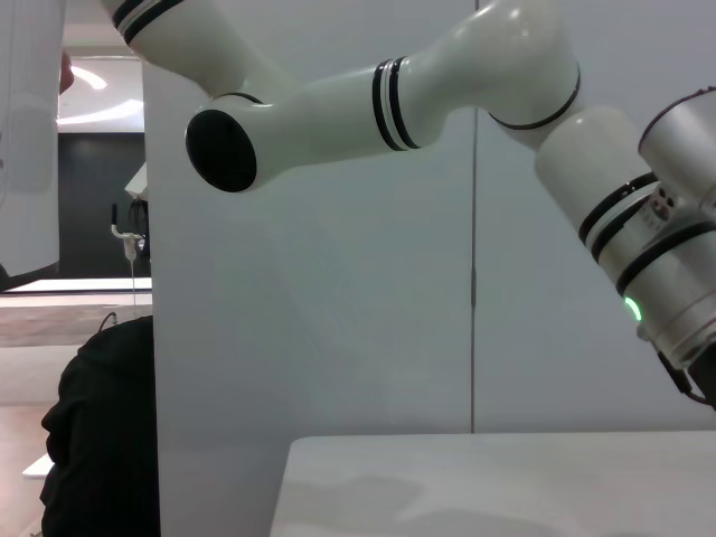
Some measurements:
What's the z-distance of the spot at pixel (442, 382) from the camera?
820 mm
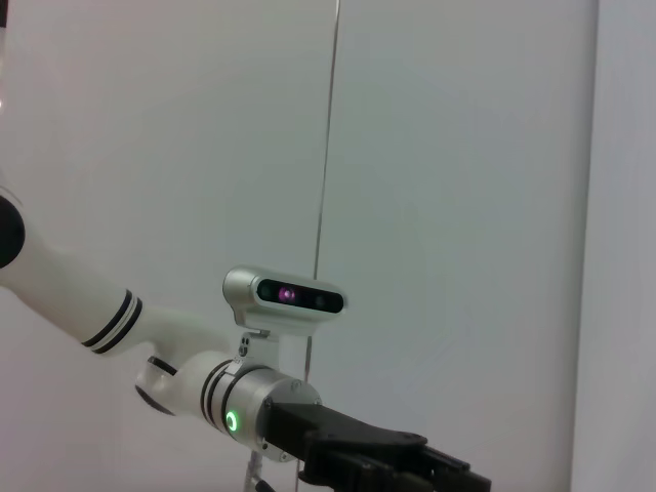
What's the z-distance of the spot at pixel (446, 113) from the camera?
776 mm
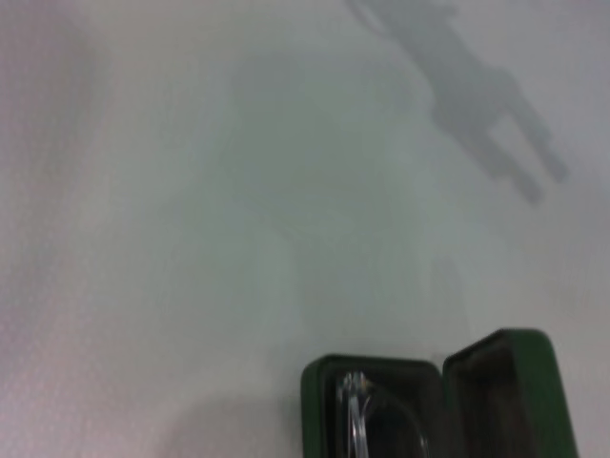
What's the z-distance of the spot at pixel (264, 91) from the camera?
296 mm
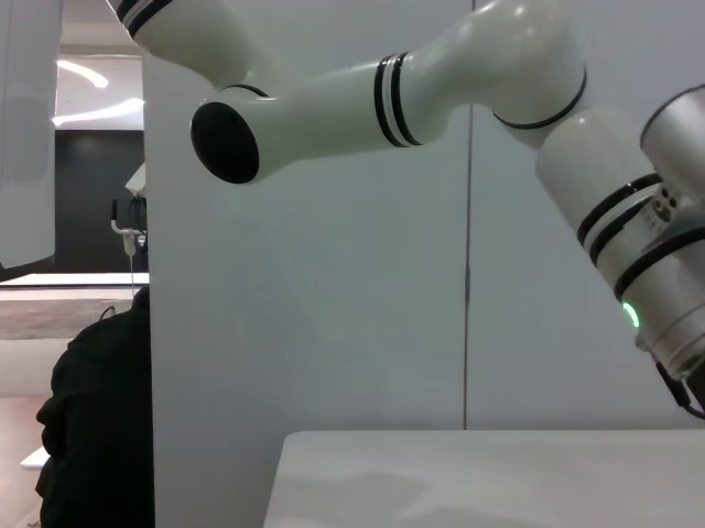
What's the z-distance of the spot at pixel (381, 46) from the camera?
762 mm
